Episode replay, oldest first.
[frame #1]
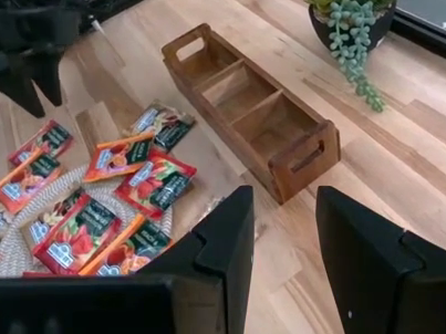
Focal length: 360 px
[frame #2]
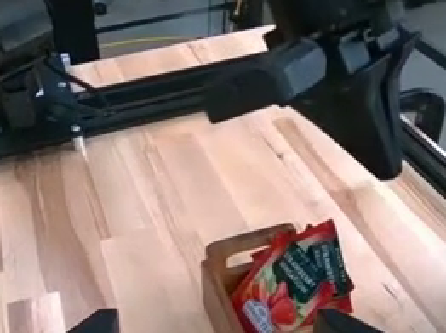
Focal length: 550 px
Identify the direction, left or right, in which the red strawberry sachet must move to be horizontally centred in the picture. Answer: left
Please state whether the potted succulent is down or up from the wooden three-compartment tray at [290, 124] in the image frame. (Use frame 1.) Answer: up
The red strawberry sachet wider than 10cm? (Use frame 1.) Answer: no
